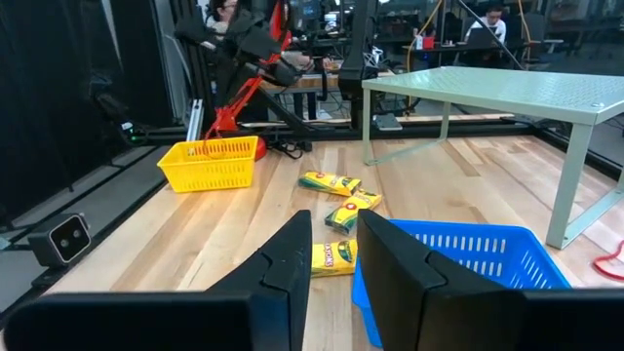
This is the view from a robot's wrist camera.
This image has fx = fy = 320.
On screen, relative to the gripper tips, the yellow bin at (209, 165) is higher.
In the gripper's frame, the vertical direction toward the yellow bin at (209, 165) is down.
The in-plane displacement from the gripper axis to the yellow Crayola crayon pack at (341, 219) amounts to 3 centimetres right and 14 centimetres down.
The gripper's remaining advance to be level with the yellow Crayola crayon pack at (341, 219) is 25 centimetres.
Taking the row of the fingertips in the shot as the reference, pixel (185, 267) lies below it.
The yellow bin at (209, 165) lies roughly 43 centimetres from the fingertips.
